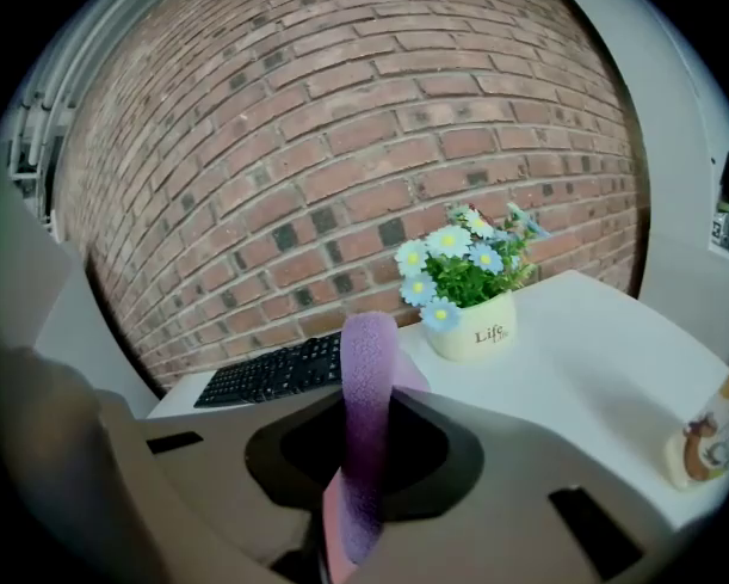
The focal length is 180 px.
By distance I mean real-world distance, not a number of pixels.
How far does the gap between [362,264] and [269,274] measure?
0.593ft

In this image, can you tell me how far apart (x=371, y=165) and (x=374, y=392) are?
30.6 cm

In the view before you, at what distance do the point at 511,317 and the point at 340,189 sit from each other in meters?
0.312

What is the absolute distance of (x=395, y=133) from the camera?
23.3 centimetres

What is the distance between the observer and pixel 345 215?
0.286 m

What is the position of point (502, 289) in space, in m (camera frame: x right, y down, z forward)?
(0.164, -0.003, 0.182)

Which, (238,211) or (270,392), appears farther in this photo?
(238,211)

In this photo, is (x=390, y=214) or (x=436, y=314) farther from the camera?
(x=390, y=214)

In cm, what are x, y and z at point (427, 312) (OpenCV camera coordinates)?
(5.8, 1.9, 16.0)

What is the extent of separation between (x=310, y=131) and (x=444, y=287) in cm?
31.4

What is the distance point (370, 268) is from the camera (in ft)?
1.047

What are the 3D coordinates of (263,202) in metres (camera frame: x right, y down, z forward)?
(-0.179, -0.158, 0.277)

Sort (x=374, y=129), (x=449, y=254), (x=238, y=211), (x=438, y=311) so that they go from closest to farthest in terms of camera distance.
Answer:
(x=449, y=254) → (x=438, y=311) → (x=374, y=129) → (x=238, y=211)

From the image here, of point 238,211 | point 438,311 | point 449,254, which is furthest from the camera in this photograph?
point 238,211

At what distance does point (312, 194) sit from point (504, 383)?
14.86 inches

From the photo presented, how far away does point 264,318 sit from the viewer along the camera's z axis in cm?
36.3

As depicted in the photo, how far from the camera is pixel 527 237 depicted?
0.142m

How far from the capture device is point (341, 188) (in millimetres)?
269

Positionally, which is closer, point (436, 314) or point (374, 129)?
point (436, 314)

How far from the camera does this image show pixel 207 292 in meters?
0.343

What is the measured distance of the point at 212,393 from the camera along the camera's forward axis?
0.292 m

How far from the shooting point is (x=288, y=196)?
0.274 meters

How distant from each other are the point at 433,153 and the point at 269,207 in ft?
0.961
